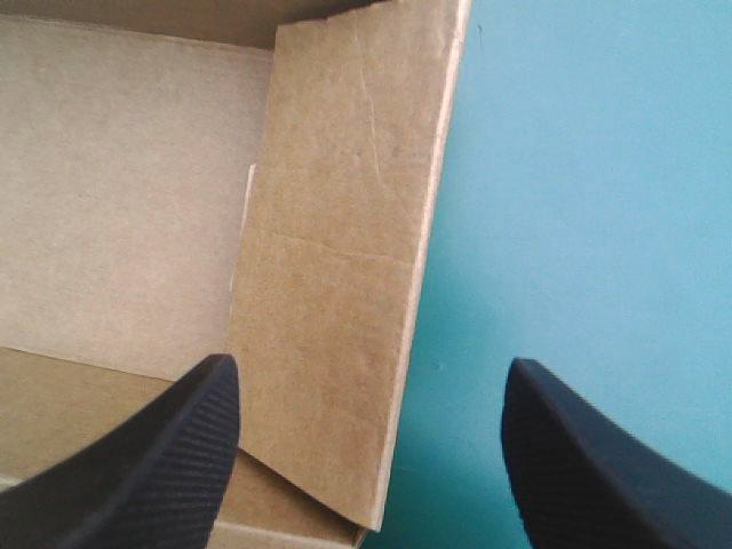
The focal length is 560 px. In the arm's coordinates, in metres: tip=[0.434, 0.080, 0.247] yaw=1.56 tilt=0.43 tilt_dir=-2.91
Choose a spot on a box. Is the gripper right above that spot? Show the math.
Box: pixel (217, 191)
Spot straight below the gripper: (386, 362)
Offset right in the image ≈ -0.096 m
Offset up in the image ≈ 0.069 m
Image right, in the arm's axes = (cos(yaw), sin(yaw)) = (cos(1.56), sin(1.56)) = (0.011, 1.000)
Image up, in the arm's axes = (-sin(yaw), cos(yaw)) = (-1.000, 0.011)
Move = offset right × image right + offset up × image up = -0.096 × (0.011, 1.000) + 0.069 × (-1.000, 0.011) = (-0.070, -0.095) m
Goal = tip + move = (0.434, 0.080) + (-0.070, -0.095) = (0.364, -0.015) m
Distance to move = √((-0.070)² + (-0.095)²) = 0.118 m
Lined up (within 0.02 m)? 0.118 ≥ 0.02, so no
